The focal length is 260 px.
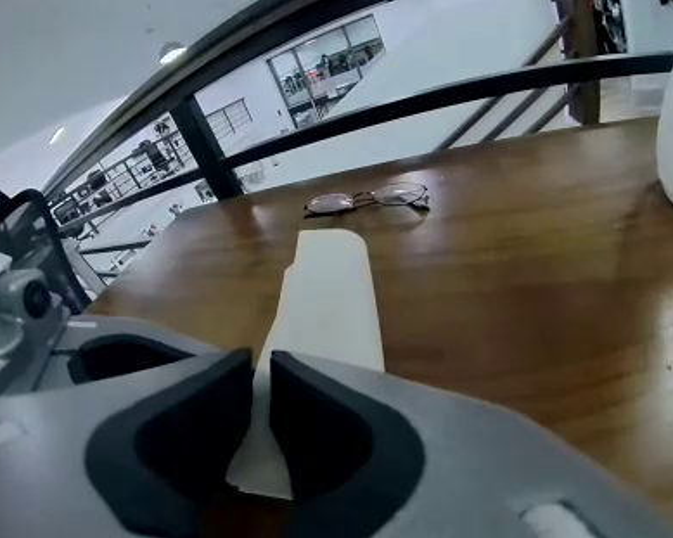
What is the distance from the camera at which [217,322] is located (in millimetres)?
211

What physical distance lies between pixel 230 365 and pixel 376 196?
232mm

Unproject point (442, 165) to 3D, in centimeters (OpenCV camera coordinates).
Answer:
(13.0, -11.8, 30.0)

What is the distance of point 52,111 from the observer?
2084mm

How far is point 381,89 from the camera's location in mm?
1623

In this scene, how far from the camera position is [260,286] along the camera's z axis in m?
0.233

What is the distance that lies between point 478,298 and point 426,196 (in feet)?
0.423

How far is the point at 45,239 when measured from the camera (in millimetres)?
465

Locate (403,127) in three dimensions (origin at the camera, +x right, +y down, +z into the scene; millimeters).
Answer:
(503, -943, 1666)

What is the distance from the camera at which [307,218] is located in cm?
30.0

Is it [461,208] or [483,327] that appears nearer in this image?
[483,327]

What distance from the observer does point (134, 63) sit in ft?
8.884

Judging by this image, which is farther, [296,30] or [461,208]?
[296,30]

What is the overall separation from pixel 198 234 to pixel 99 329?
29.8 cm

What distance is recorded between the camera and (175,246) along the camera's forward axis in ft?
1.172

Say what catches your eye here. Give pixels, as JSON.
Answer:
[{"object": "open glasses case", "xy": [331, 293]}]

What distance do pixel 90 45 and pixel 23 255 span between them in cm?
413.4

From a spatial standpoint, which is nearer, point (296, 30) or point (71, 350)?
point (71, 350)
